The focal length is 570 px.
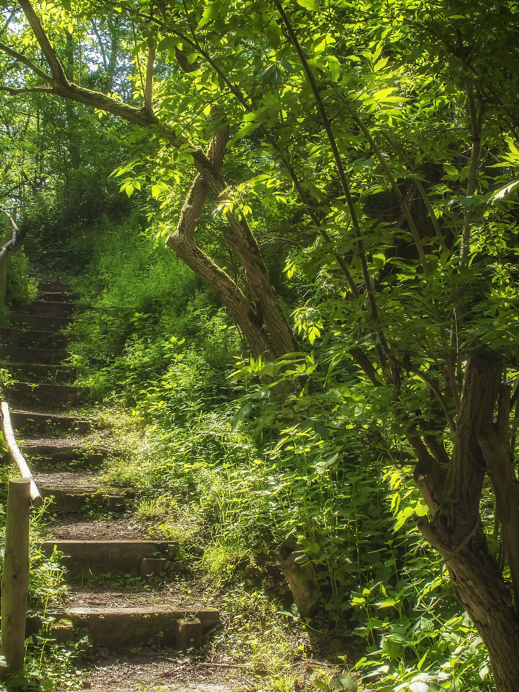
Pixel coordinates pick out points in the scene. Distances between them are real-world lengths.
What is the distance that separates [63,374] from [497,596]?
24.2 ft

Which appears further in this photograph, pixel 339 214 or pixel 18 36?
pixel 18 36

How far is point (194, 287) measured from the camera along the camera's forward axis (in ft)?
32.1

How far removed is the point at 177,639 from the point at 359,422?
293 cm

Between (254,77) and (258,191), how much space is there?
36cm

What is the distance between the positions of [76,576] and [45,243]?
449 inches

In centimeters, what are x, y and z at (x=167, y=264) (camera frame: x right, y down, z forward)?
(-169, -149, 1063)

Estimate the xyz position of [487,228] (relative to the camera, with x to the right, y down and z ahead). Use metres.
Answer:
(0.85, -0.43, 2.17)

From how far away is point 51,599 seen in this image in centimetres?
362

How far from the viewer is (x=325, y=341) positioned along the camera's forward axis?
7.02ft

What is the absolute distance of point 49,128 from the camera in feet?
53.5

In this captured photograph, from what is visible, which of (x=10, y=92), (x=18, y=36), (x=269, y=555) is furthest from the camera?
(x=18, y=36)

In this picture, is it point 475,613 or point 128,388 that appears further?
point 128,388

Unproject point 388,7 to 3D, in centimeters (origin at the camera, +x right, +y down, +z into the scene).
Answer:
(65, -172, 303)

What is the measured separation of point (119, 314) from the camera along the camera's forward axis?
963cm

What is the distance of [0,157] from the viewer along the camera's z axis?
1815 centimetres

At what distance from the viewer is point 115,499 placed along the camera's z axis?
5.14 m

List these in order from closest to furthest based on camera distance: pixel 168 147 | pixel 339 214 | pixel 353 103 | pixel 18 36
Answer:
pixel 353 103, pixel 339 214, pixel 168 147, pixel 18 36

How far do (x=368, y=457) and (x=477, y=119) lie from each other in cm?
112

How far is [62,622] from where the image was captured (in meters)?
3.53

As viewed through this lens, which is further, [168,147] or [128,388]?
[128,388]

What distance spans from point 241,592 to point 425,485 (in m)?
2.85

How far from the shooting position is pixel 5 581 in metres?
3.00
